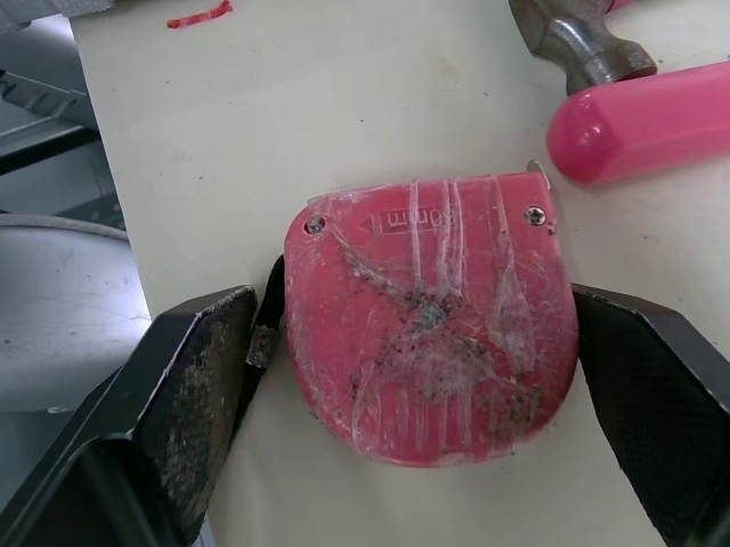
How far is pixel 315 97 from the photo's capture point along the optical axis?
121mm

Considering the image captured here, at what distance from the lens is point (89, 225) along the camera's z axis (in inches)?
9.63

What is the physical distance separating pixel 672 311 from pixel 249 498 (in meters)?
0.083

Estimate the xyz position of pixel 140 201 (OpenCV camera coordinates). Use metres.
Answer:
(-0.057, -0.018, 0.112)

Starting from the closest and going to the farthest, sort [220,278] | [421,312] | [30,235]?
[421,312], [220,278], [30,235]

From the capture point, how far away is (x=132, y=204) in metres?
0.112

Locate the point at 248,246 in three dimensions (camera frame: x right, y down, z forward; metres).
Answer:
(-0.029, -0.007, 0.108)

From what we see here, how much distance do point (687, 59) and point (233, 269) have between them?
0.138 metres

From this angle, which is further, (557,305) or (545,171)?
(545,171)

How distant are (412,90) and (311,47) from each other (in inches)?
1.26

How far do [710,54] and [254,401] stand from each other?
0.155 meters

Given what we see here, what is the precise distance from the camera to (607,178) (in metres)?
0.106

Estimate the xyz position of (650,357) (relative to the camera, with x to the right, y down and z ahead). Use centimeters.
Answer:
(4.3, 1.3, 6.8)

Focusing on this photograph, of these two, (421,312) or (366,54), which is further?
(366,54)

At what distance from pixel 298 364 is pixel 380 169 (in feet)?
0.186

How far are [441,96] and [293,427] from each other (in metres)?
0.093

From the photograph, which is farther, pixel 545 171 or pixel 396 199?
pixel 545 171

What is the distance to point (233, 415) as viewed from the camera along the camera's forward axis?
3.53 inches

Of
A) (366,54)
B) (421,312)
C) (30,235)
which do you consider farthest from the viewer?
(30,235)

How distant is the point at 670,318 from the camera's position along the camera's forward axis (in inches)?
2.74

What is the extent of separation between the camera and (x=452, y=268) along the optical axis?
8.7cm

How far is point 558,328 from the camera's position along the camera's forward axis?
0.274 feet

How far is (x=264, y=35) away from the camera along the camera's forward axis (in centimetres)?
12.9
